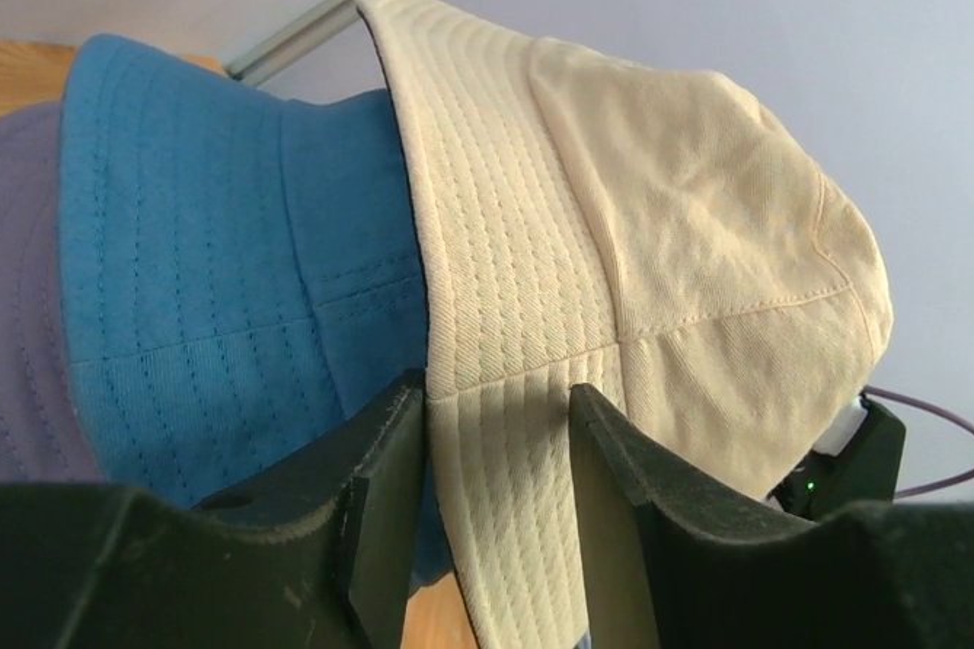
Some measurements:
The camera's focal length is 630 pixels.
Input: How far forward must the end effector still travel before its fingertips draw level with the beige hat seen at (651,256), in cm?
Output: 3cm
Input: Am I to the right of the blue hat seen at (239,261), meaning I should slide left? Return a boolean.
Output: true
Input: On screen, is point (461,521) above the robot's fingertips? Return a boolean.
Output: false
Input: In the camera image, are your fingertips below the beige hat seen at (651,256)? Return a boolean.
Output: true
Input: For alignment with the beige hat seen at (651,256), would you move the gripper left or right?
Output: right
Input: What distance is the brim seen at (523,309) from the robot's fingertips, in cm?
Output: 2cm
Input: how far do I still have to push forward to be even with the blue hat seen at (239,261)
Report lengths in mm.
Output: 17mm
